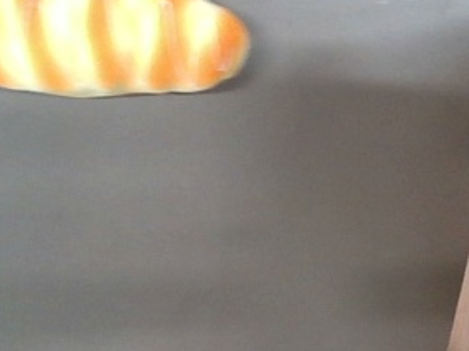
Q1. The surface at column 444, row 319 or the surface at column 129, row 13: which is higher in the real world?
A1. the surface at column 129, row 13

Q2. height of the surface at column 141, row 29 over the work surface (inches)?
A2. 1.3 in

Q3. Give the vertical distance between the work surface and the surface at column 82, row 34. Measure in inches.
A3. 1.5 in

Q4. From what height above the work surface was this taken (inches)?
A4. 14.0 in

